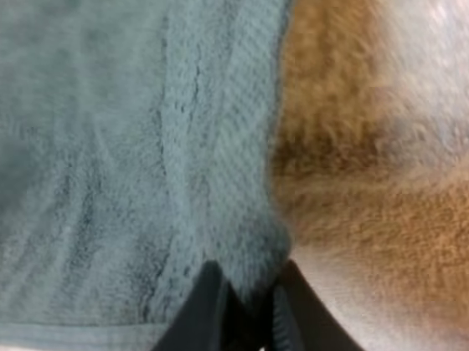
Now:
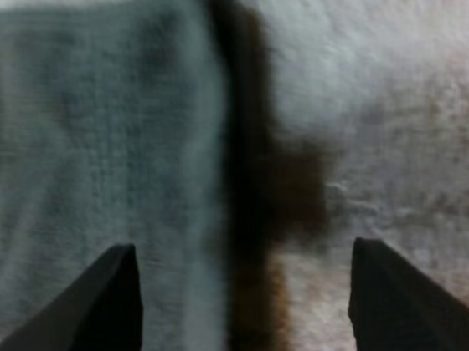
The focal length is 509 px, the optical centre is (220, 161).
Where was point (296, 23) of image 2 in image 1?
out of view
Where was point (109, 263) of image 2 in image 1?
on the gripper
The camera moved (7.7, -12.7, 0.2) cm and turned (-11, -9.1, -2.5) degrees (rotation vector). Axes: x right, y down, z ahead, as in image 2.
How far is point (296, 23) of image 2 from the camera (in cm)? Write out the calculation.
In image 1: out of view, so can't triangulate
Estimated depth ≈ 13.8 cm
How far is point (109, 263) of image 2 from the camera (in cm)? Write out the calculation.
In image 1: it moves with the camera, so can't triangulate
Estimated depth ≈ 8.6 cm
